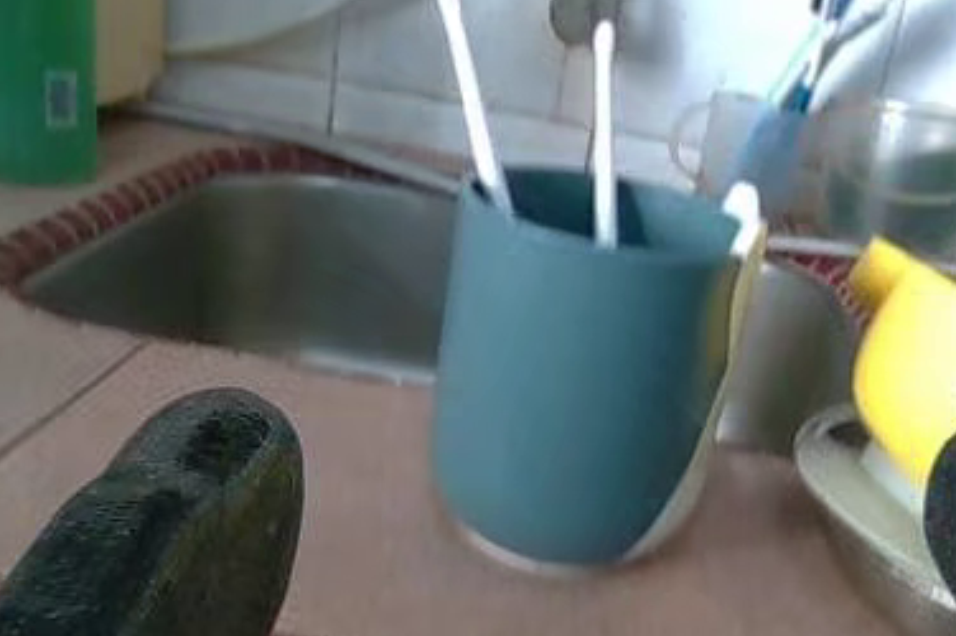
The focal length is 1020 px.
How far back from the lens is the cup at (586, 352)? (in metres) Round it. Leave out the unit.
0.23
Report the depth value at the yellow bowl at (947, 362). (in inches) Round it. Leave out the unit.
10
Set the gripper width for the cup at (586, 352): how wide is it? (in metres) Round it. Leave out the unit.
0.07
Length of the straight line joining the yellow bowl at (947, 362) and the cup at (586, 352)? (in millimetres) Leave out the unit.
91
